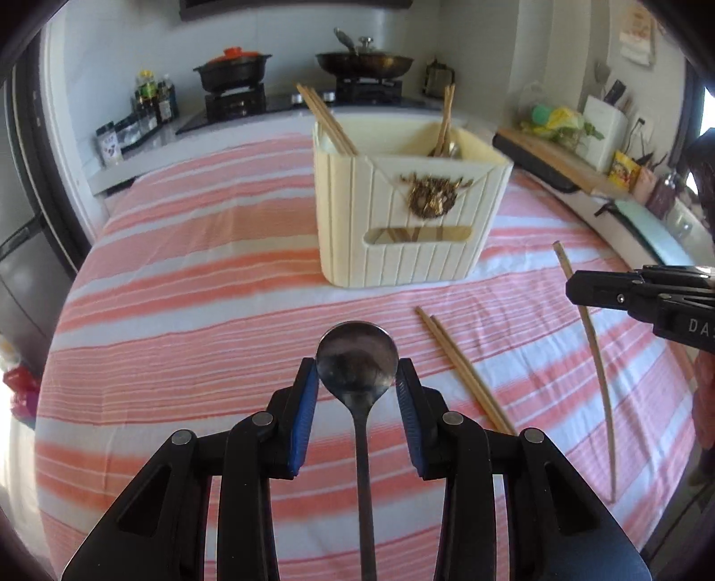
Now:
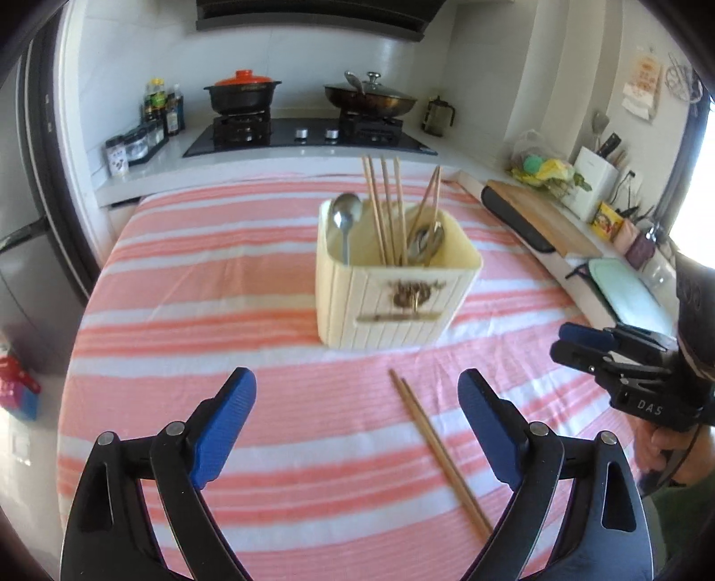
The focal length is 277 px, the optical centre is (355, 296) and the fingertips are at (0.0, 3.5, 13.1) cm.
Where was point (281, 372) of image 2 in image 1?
[276, 318]
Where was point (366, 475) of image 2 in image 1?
[394, 450]
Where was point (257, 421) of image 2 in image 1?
[244, 381]
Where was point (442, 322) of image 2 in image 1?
[473, 244]
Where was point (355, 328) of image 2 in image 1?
[366, 251]
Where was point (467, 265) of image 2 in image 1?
[495, 161]
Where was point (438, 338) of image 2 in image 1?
[470, 268]
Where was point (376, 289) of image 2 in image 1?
[386, 186]
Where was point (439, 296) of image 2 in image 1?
[466, 201]
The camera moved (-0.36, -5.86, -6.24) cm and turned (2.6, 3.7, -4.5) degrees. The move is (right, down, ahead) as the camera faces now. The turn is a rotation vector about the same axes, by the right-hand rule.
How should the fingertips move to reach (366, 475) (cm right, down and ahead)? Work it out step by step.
In image 1: (394, 450)
Lens distortion: too large to triangulate
Depth ≈ 21.9 cm
Right of the camera ≈ 1.1 cm
Down from the camera ≈ 16.7 cm
From the fingertips = (right, down, depth) − fingertips = (1.1, 16.7, 21.9) − (0.0, 3.5, 13.1) = (1.1, 13.2, 8.8) cm
If I closed now, would that point be between the fingertips? no
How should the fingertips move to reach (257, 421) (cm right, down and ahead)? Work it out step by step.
In image 1: (244, 381)
Lens distortion: too large to triangulate
Depth ≈ 24.0 cm
Right of the camera ≈ -9.6 cm
Down from the camera ≈ 12.3 cm
From the fingertips = (right, down, depth) − fingertips = (-9.6, 12.3, 24.0) − (0.0, 3.5, 13.1) = (-9.6, 8.8, 10.9) cm
If I closed now, would that point be between the fingertips? no
